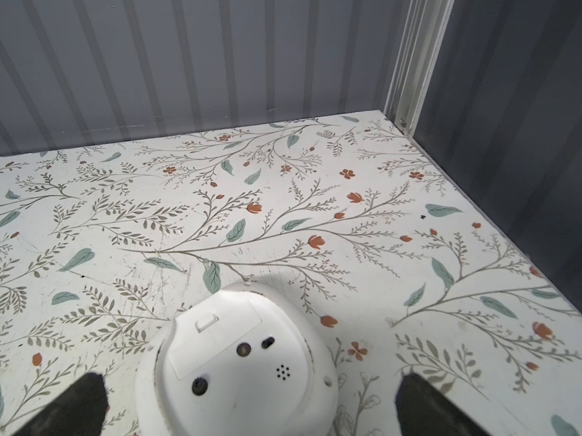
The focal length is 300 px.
### Please report the distance between the lens and the spot at pixel (451, 234).
It's 29.4 cm away.

### What's the depth of the spot at pixel (207, 83) in this frame?
The spot at pixel (207, 83) sits about 41.5 cm away.

### What is the depth value of the spot at pixel (274, 240)?
The depth is 28.1 cm.

### How far from the camera would you say the spot at pixel (117, 296) is?
I'd estimate 23.1 cm.

### Distance from the spot at pixel (505, 137) to the spot at pixel (207, 83)?
Best guess: 36.3 cm.

